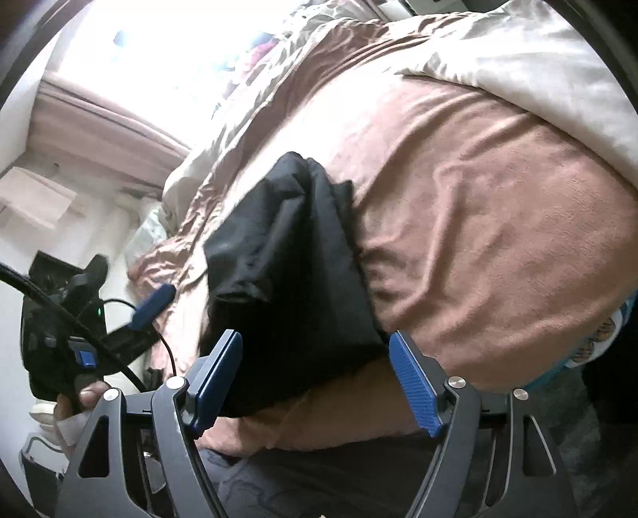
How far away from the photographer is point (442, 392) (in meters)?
0.069

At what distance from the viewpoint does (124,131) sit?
1126 mm

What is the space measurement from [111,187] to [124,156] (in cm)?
33.2

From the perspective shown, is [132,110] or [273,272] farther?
[132,110]

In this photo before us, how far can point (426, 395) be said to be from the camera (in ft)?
0.236

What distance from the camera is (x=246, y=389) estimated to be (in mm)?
222

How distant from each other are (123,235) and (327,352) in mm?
1892

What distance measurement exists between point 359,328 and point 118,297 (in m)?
1.536

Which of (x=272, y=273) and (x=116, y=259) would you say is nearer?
(x=272, y=273)

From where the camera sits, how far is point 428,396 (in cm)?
7.0

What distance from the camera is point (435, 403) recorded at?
66mm

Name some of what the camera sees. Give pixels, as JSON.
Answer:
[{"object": "cream quilt", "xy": [538, 71]}]

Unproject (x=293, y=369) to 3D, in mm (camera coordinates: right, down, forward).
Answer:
(-19, 86, 207)

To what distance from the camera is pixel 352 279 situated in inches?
8.09

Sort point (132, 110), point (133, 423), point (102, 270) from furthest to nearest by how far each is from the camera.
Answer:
1. point (132, 110)
2. point (102, 270)
3. point (133, 423)

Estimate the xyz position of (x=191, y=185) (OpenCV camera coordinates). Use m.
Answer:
(-0.647, -0.449, 1.156)

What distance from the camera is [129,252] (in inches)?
53.93

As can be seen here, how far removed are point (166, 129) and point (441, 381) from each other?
76.50 inches
